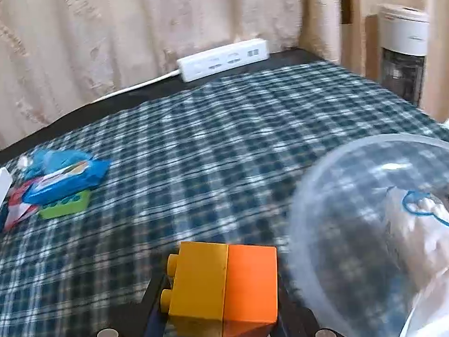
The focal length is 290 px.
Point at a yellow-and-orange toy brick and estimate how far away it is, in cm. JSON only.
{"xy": [223, 293], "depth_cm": 9.7}
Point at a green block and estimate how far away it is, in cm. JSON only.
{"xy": [75, 203], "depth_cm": 28.6}
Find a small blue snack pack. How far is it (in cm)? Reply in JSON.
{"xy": [65, 182], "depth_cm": 27.7}
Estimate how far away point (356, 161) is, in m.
0.232
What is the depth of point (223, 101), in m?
0.410
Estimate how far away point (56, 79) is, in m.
0.471
